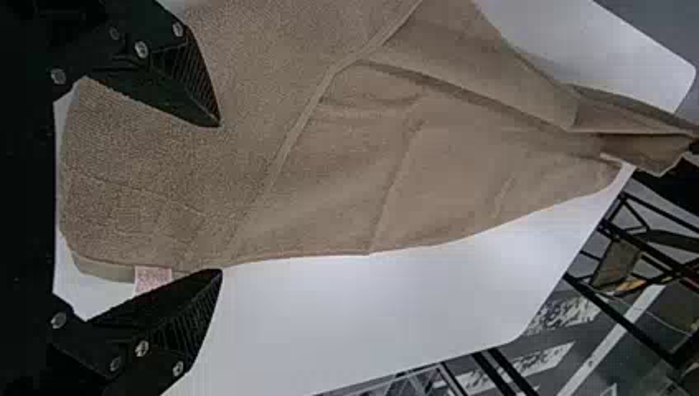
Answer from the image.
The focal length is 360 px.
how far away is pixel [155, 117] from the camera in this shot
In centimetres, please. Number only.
25.1
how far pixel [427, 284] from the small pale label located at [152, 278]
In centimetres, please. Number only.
35.7
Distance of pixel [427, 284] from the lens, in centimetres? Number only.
51.9
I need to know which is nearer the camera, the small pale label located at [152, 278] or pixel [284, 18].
pixel [284, 18]
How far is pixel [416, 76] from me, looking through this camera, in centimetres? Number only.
32.9
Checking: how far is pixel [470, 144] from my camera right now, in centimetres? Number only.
41.0
